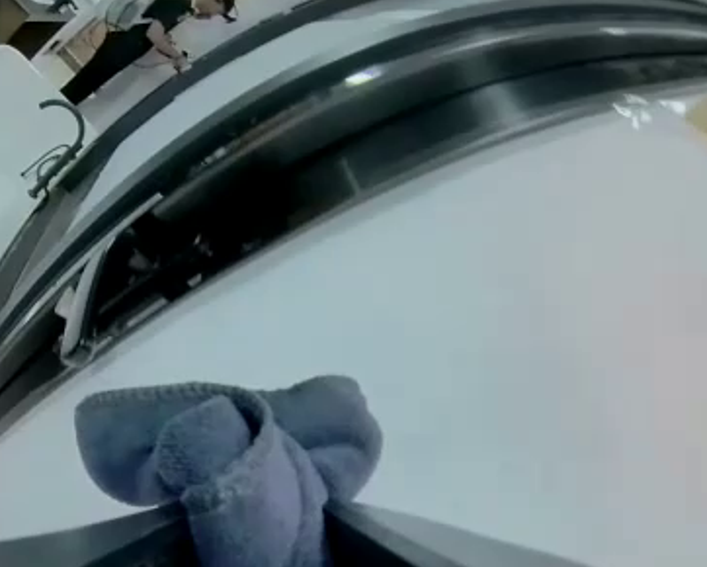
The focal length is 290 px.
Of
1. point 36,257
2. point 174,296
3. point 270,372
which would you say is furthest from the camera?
point 36,257

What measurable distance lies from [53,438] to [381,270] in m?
0.315

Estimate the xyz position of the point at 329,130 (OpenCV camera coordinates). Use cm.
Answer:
(-1.5, -12.1, 23.1)

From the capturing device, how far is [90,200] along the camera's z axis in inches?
30.81

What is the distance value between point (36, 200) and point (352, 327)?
119.5cm

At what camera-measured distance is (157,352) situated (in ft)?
0.574

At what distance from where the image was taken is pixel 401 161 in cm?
20.4

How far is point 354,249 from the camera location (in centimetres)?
17.8

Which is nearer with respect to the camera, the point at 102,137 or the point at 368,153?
the point at 368,153

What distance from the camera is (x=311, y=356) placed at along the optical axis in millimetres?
142

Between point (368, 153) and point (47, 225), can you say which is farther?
point (47, 225)

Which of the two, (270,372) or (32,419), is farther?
(32,419)

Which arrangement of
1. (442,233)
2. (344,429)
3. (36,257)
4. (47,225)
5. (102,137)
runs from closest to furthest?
(344,429), (442,233), (36,257), (47,225), (102,137)

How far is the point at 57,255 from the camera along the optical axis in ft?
0.754

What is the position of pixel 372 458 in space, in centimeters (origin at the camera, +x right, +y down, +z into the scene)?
(1.0, 6.6, 10.2)

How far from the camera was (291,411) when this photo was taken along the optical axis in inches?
3.89

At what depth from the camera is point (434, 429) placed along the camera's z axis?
10.8cm

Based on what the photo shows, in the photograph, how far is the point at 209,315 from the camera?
0.180 metres

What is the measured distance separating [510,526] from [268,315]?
6.03 inches

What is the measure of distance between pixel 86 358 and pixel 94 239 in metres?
0.194

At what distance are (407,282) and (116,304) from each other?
23.7 cm

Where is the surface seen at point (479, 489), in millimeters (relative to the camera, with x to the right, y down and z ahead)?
(50, 71, 90)

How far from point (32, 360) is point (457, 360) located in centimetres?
45.7
